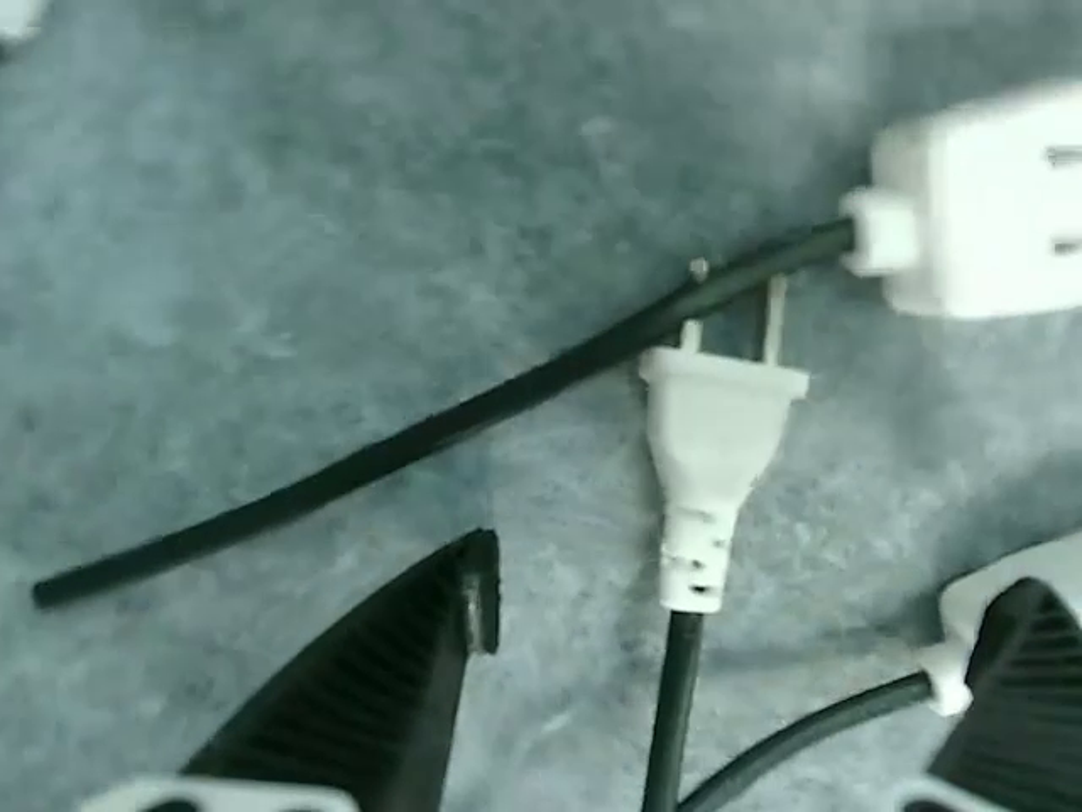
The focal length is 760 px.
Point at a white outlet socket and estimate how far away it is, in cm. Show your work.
Position in the image: (989, 203)
Edges: (961, 105), (961, 318)
Apparent size = 318 - 105 = 213 px
Actual size ≈ 2.9 cm
Depth = focal length × actual size / apparent size = 760 × 2.9 / 213 = 10.3 cm
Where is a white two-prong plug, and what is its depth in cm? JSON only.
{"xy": [717, 437], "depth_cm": 11.6}
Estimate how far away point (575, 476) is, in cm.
12.4
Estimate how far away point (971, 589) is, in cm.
13.2
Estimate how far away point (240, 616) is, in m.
0.122
